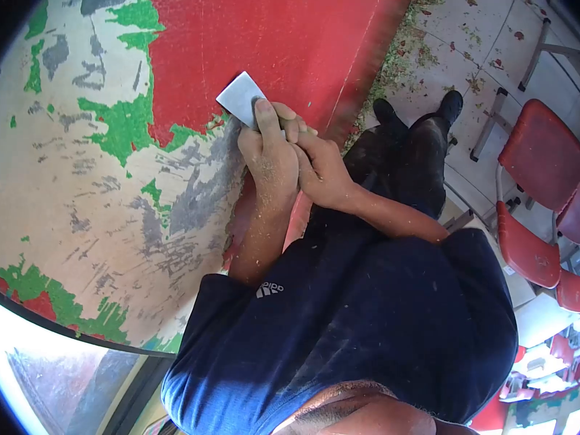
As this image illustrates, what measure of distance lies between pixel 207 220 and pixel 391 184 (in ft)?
1.366

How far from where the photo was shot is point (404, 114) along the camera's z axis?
1.046 metres

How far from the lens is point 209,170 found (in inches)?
9.70

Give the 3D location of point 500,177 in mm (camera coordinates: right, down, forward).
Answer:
(801, -167, 556)

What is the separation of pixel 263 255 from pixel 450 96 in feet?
4.186

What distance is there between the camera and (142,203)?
6.58 inches

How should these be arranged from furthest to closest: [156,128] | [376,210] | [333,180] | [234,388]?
[376,210] → [333,180] → [234,388] → [156,128]

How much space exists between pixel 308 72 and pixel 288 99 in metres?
0.065

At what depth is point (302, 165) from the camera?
9.93 inches

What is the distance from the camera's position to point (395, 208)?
30.1 cm

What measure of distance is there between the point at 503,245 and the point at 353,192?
2.113 ft

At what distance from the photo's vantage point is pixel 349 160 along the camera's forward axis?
649mm

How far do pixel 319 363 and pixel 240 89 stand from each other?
0.891 ft

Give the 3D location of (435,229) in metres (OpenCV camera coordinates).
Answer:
(0.237, 0.017, 0.307)

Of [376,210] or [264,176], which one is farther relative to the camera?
[376,210]

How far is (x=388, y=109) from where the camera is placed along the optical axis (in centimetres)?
108.4

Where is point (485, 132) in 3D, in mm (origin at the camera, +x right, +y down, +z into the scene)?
(1075, -500, 814)

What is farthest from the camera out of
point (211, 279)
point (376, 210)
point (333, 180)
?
point (211, 279)

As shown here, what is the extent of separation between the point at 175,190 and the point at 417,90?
50.01 inches

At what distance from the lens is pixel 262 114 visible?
0.209 metres

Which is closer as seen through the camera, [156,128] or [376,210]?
[156,128]

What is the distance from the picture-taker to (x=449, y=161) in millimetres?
1029
